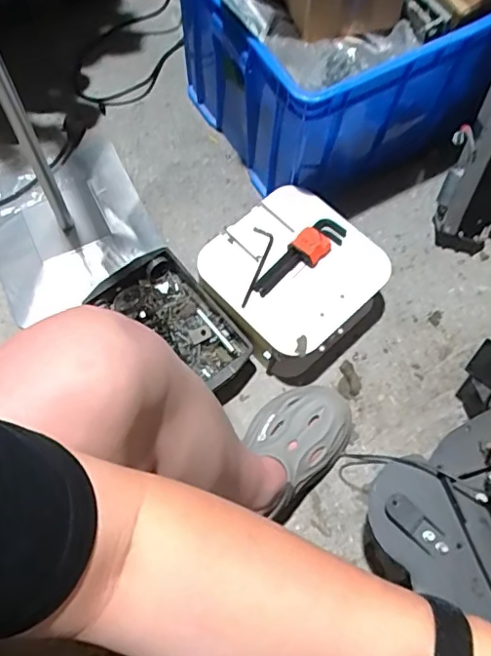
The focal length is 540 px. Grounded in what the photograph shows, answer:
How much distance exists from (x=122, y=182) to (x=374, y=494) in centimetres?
72.5

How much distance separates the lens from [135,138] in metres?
1.096

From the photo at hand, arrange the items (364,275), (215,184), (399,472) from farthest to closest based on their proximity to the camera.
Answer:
(215,184)
(364,275)
(399,472)

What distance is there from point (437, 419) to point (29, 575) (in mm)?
749

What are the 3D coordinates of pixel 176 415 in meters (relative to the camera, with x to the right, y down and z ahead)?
(-0.056, 0.070, 0.436)

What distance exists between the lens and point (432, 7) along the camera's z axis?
2.860ft

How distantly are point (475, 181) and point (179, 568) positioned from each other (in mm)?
823

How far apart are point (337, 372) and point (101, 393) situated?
0.610 m

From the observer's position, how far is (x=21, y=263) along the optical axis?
3.101 ft

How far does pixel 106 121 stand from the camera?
3.626 ft

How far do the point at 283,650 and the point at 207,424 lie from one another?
0.644ft

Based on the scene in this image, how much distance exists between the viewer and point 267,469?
0.685 metres

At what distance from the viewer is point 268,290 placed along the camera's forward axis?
0.845 metres

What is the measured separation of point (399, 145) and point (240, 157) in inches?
11.85

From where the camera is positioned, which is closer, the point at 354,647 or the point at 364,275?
the point at 354,647

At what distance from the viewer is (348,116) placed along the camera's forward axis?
832mm

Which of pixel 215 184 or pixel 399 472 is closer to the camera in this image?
pixel 399 472

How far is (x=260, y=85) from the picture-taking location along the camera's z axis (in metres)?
0.864

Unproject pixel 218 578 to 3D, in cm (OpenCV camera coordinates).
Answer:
(-1.6, 13.9, 30.9)

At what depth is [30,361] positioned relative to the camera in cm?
34.3

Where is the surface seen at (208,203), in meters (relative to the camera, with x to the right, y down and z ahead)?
(-0.072, -0.242, 1.041)

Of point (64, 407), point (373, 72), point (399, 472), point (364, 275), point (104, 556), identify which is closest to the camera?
point (104, 556)
